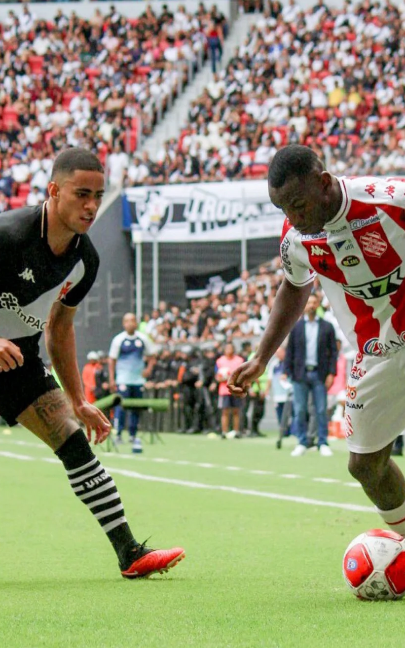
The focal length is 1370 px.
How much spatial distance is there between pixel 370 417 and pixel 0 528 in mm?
4392

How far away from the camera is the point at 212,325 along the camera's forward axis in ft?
99.4

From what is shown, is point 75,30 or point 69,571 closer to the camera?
point 69,571

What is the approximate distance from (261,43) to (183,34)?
3.12m

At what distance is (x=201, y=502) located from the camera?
482 inches

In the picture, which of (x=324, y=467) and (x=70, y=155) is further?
(x=324, y=467)

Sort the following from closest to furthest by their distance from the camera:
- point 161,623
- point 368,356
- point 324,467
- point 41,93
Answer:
point 161,623 < point 368,356 < point 324,467 < point 41,93

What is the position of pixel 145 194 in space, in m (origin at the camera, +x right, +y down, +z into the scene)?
(-1.41, -3.20, 33.82)

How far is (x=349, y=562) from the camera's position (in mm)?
6160

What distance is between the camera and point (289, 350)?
20.4 metres

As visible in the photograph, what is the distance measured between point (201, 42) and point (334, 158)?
17594 millimetres

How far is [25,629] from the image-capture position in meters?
5.18

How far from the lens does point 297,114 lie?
115 ft

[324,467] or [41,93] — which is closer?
[324,467]

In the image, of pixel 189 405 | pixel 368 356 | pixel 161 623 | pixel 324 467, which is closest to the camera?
pixel 161 623

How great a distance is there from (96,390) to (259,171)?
26.6ft

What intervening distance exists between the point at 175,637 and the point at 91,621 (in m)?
0.55

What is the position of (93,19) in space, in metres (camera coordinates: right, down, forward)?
(-3.52, -9.83, 44.17)

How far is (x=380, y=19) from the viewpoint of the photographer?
38352 mm

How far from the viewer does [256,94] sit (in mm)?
37314

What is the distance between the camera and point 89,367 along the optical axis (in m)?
28.1

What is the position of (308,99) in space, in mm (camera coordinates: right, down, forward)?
(2734, -5781, 35324)

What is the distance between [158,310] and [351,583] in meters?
25.9
